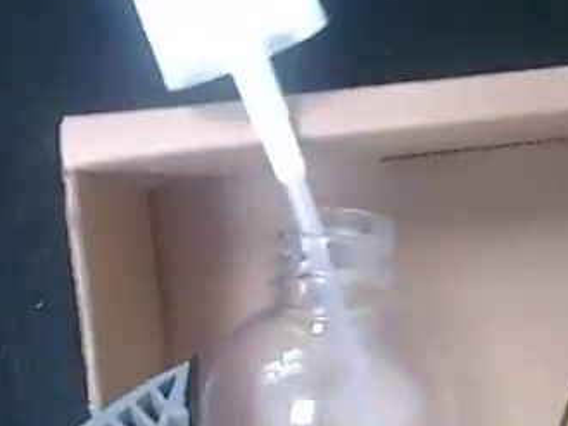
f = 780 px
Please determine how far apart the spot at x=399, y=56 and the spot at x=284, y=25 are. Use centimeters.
approx 4.9 cm

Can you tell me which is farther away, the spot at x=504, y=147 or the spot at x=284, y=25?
The spot at x=504, y=147 is further away.

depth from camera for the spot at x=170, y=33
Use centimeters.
Maybe 12.4 cm.

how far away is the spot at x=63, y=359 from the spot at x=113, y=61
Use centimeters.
About 6.5 cm.

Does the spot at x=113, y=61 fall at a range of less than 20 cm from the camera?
yes

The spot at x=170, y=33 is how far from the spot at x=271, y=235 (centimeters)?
5.5 cm or so.

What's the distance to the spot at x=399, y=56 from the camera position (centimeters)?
Roughly 16.7 cm.

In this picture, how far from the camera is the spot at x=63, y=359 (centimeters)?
Around 16.9 cm.

